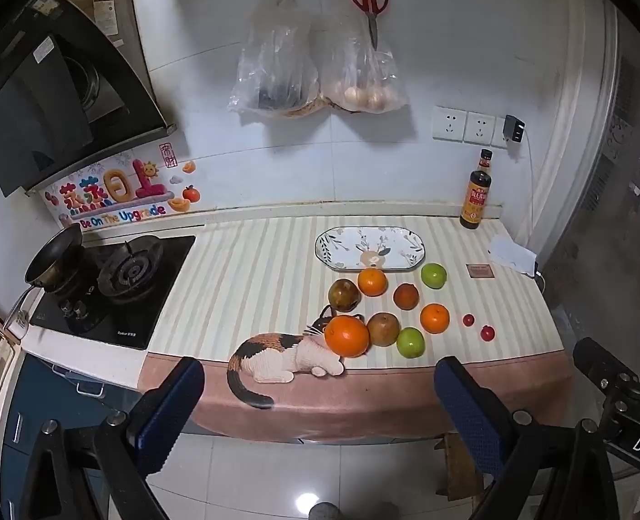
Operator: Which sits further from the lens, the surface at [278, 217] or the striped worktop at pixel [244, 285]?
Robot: the surface at [278, 217]
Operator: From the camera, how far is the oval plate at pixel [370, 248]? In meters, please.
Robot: around 0.698 m
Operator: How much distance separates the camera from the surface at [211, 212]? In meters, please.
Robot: around 0.821 m
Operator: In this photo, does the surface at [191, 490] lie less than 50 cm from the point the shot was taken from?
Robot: no
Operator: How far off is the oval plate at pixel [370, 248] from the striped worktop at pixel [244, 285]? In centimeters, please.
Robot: around 32.6 cm
